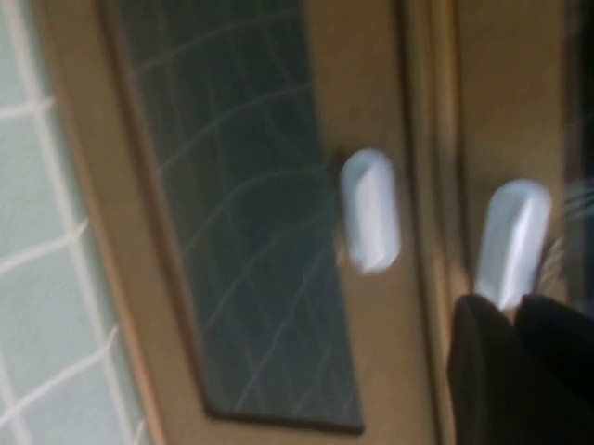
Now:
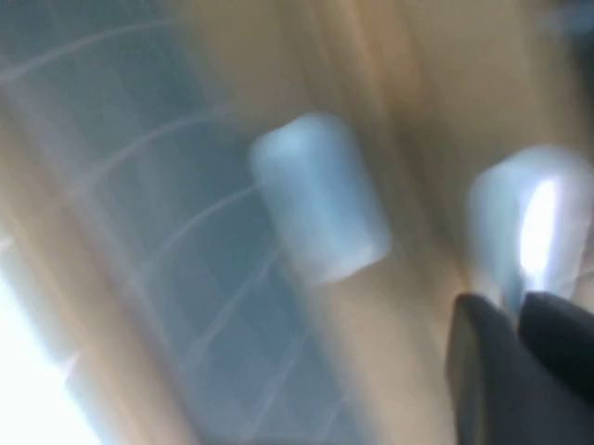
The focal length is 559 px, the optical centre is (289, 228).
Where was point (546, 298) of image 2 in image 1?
on the gripper
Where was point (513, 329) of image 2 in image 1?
on the gripper
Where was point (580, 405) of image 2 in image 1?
on the gripper
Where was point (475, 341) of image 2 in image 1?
on the gripper
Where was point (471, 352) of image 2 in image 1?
on the gripper
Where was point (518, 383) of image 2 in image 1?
on the gripper
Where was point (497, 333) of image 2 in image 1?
on the gripper
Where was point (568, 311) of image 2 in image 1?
on the gripper
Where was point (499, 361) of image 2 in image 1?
on the gripper
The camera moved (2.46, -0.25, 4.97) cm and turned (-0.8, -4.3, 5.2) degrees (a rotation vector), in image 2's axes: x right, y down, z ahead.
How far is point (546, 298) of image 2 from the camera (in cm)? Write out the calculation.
In image 1: it moves with the camera, so can't triangulate
Depth by eye ≈ 10.9 cm
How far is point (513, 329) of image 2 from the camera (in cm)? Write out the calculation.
In image 1: it moves with the camera, so can't triangulate
Depth by eye ≈ 9.7 cm
